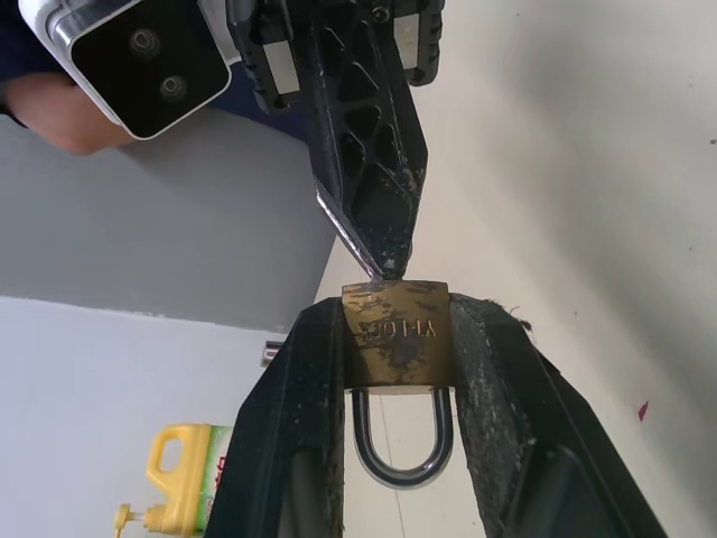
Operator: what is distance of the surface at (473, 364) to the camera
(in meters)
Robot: I'd estimate 0.081 m.
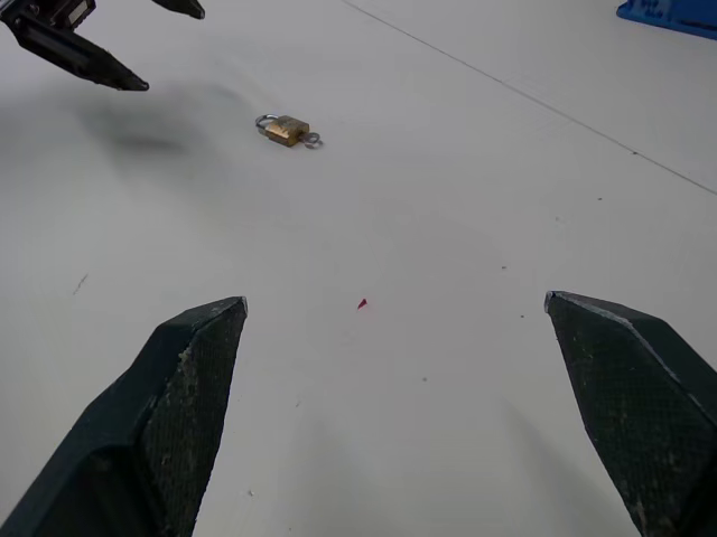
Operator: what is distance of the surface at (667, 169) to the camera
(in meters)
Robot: I'd estimate 0.270 m.
